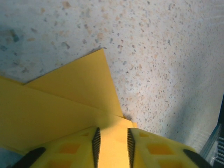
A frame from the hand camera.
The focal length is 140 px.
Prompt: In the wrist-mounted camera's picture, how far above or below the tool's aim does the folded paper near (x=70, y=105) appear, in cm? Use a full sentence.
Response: In the gripper's frame, the folded paper near (x=70, y=105)'s up/down displacement from the approach line is 2.7 centimetres up.

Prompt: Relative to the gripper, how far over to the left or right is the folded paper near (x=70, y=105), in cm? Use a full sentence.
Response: Measured left/right from the fingertips, the folded paper near (x=70, y=105) sits 2.5 centimetres to the left.

